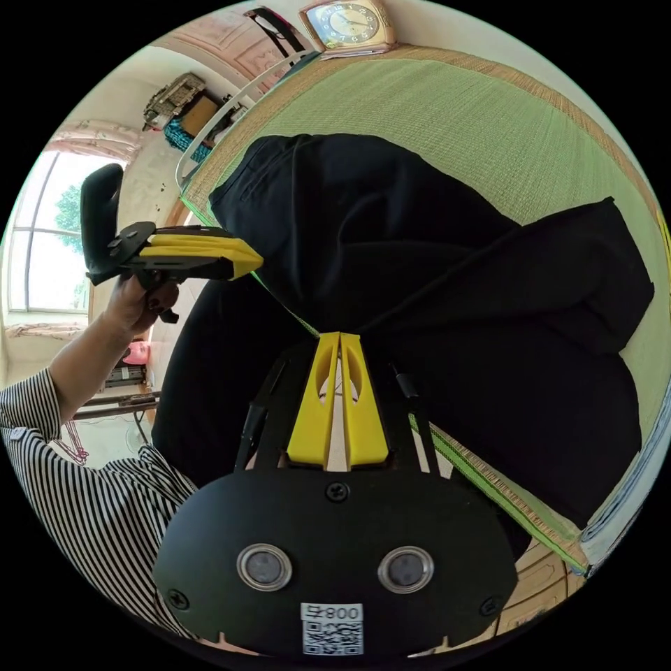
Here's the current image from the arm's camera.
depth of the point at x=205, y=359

23 centimeters

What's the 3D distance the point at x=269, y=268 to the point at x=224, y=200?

23 centimeters

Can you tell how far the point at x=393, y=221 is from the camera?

17 centimeters

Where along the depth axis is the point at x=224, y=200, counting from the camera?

28 centimeters

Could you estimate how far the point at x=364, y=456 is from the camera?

6 centimeters

